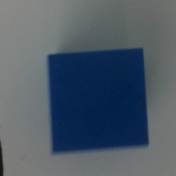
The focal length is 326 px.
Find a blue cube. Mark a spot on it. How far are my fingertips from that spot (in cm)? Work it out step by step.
Where the fingertips would meet: pixel (100, 150), depth ≈ 11.9 cm
Blue cube: pixel (97, 101), depth ≈ 16.9 cm
Ahead = object depth - fingertip depth = 16.9 - 11.9 = 5.0 cm
Right of the fingertips ≈ 0.0 cm
Down from the fingertips ≈ -1.3 cm
Total distance = √(ahead² + right² + down²) = √(5.0² + 0.0² + (-1.3)²) = 5.2 cm
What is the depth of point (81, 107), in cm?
16.9
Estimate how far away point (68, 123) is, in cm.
16.8
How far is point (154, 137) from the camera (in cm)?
22.1
